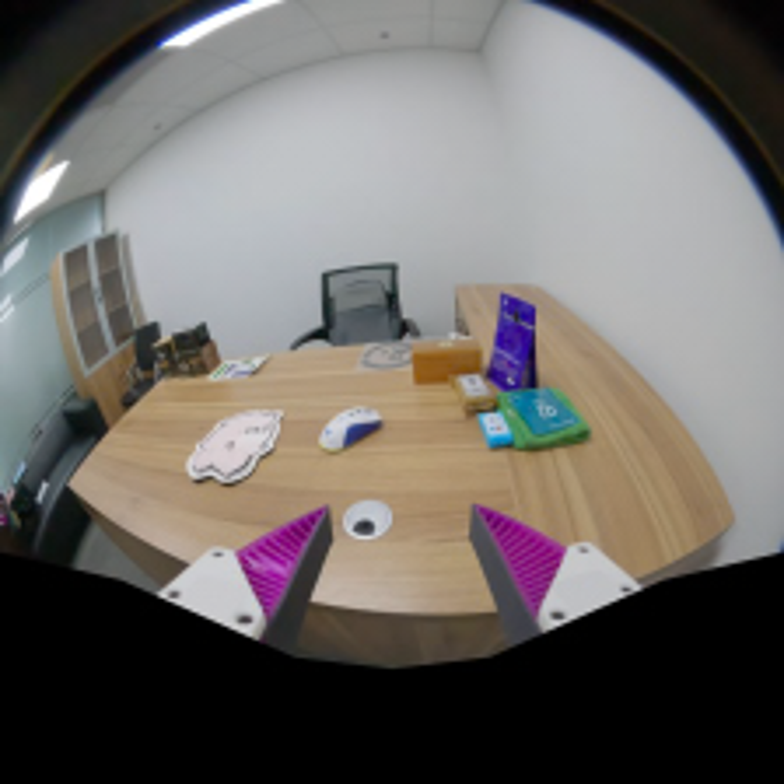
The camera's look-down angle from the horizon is 30°.
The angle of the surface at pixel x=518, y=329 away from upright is 20°.
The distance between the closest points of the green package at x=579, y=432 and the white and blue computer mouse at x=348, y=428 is 225 millimeters.
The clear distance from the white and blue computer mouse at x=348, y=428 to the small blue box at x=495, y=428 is 191 millimeters.
